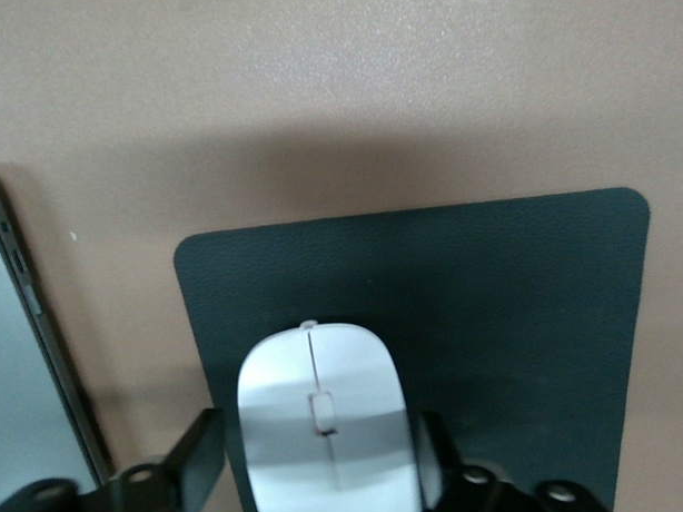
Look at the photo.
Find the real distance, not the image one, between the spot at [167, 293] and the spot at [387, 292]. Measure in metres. 0.080 meters
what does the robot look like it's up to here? it seems to be picking up or placing a computer mouse on a mouse pad.
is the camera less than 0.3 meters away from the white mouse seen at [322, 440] Yes
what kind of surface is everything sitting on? it's a plain beige or tan tabletop.
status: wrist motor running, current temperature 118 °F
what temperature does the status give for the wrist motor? 118 °F
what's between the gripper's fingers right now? a white computer mouse is between the gripper's fingers.
